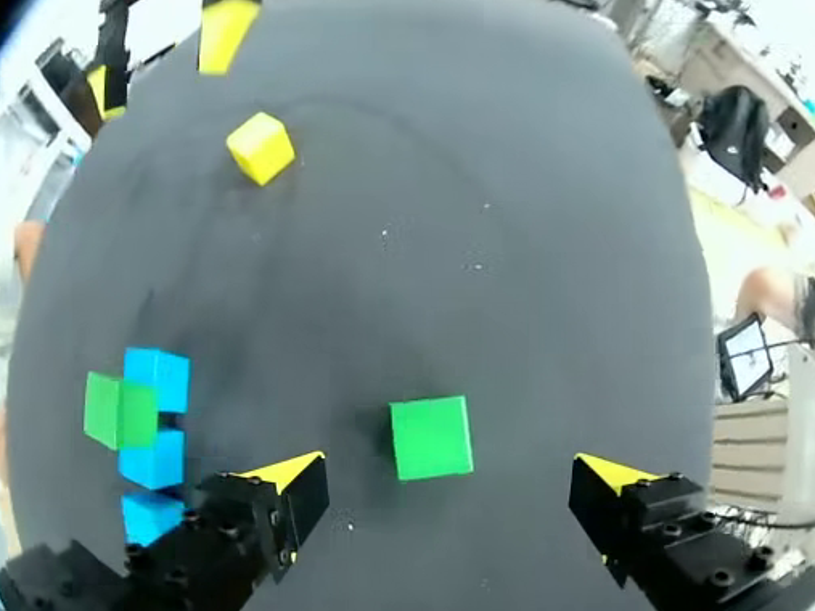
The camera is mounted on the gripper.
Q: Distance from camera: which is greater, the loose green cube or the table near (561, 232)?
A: table
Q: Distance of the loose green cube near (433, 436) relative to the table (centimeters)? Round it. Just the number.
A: 14
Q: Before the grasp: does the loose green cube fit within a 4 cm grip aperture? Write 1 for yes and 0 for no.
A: 1
